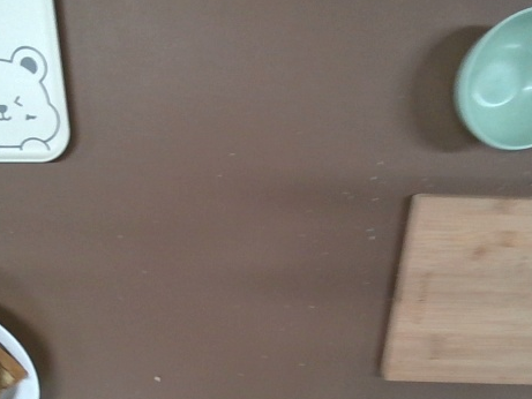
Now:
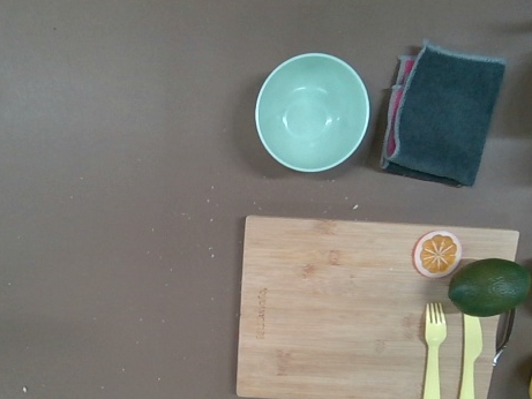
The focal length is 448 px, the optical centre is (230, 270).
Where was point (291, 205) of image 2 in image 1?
[465, 182]
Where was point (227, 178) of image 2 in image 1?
[398, 152]
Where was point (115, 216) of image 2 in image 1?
[269, 196]
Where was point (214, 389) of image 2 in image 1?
[359, 373]
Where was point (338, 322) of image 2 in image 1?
[502, 305]
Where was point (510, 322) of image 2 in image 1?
out of view
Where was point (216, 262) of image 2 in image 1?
[376, 244]
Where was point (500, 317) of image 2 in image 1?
out of view
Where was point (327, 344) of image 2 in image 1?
[486, 327]
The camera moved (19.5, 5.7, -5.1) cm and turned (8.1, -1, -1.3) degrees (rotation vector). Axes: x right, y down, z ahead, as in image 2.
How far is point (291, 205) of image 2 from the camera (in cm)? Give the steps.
Match in image 1: (465, 182)
Lens distortion: small
Without the rotation = (465, 182) rotated by (-8.1, 1, 1.3) degrees = (472, 251)
Shift in x = 472 - 291 = 181 px
Pixels from centre = 472 - 230 = 242 px
Depth = (focal length · move right - pixels from centre · move ahead) / shift = (448 · 19.5 - 242 · (-5.1)) / 181 = (8736 - (-1234.2)) / 181 = 9970.2 / 181 = 55.1 cm
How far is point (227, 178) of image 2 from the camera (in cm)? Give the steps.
Match in image 1: (398, 152)
Lens distortion: small
Without the rotation = (398, 152) rotated by (-8.1, 1, 1.3) degrees = (404, 221)
Shift in x = 404 - 227 = 177 px
Pixels from centre = 404 - 230 = 174 px
Depth = (focal length · move right - pixels from centre · move ahead) / shift = (448 · 19.5 - 174 · (-5.1)) / 177 = (8736 - (-887.4)) / 177 = 9623.4 / 177 = 54.4 cm
